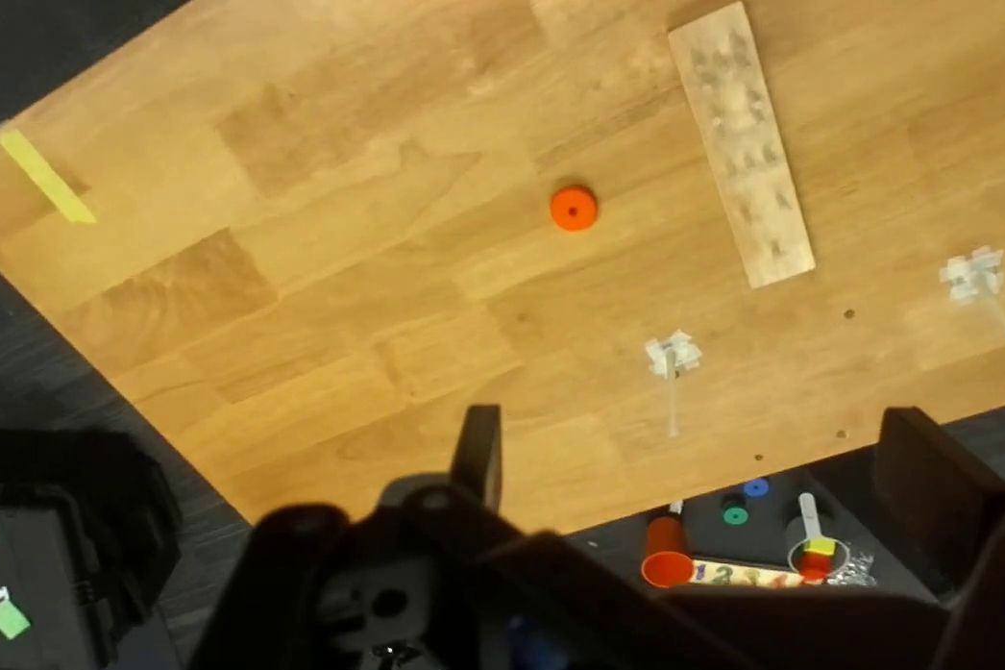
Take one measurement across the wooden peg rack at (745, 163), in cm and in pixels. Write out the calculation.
Actual size ~ 5.3 cm
Opposite edges: (708, 157), (779, 134)
Size in the image = sqrt((779 - 708)**2 + (157 - 134)**2) = 75 px
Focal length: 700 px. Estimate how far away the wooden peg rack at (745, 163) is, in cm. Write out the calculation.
Depth = focal length * actual size / size in the image = 700 * 5.3 / 75 = 49.5 cm
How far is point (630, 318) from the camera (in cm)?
62.8
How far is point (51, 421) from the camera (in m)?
1.874
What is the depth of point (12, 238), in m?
0.631
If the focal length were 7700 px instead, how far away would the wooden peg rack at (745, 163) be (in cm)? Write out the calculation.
Depth = focal length * actual size / size in the image = 7700 * 5.3 / 75 = 544.1 cm
